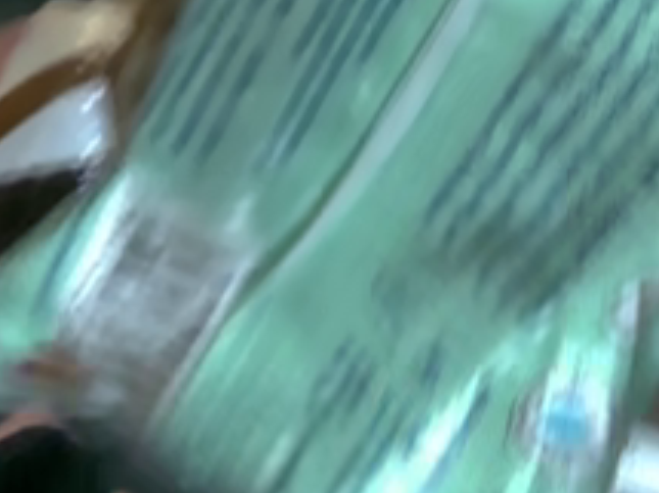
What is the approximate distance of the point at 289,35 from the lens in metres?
0.100

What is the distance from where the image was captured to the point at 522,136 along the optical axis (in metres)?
0.094

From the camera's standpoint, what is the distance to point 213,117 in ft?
0.353

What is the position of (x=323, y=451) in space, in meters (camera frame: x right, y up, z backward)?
(0.000, -0.022, -0.114)

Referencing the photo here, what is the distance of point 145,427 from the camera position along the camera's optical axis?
0.418 feet

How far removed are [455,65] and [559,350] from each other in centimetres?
3.1

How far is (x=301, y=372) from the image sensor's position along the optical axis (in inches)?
4.43

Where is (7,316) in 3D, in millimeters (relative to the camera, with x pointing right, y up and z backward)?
(-37, -8, -135)

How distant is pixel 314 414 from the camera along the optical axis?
11.4 cm

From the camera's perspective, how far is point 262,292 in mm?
112

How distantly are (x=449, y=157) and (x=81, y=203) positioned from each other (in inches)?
1.82

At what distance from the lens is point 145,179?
0.115 m

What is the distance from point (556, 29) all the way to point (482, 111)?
0.036ft

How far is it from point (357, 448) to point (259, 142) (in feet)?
0.114

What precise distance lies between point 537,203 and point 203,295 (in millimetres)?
39

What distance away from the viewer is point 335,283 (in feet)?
0.352

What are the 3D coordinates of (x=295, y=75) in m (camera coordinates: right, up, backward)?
(-0.003, 0.017, -0.101)
